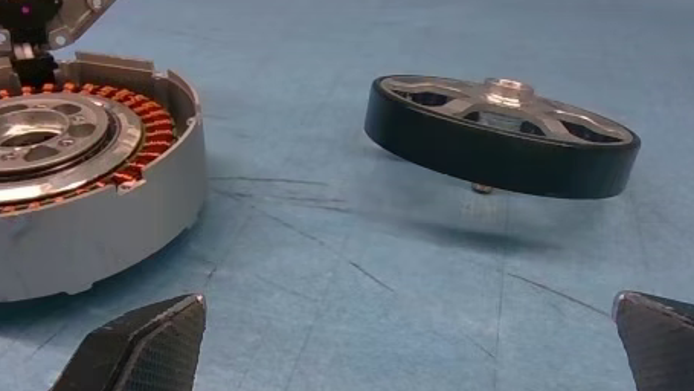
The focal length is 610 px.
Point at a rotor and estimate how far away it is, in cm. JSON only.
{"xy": [502, 133], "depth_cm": 18.0}
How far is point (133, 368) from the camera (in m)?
0.073
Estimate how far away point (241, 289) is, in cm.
17.6
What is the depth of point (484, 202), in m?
0.212
